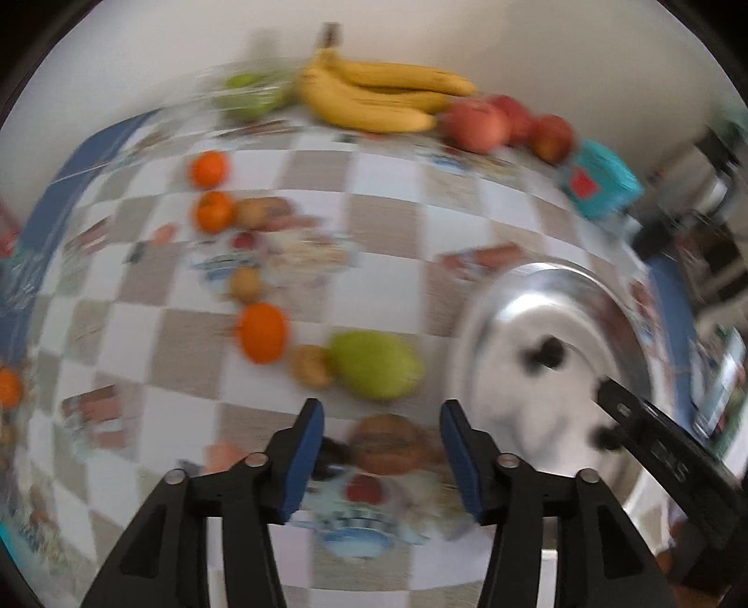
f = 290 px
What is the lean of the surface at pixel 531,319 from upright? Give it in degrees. 82°
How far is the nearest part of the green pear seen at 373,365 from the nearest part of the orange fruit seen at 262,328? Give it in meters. 0.026 m
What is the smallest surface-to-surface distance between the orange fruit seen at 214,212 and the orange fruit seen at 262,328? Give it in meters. 0.089 m
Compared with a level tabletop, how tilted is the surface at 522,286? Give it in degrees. 57°
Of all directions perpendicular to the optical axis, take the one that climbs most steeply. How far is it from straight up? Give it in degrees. 65°
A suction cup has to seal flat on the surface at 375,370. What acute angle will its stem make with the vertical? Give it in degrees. 20°
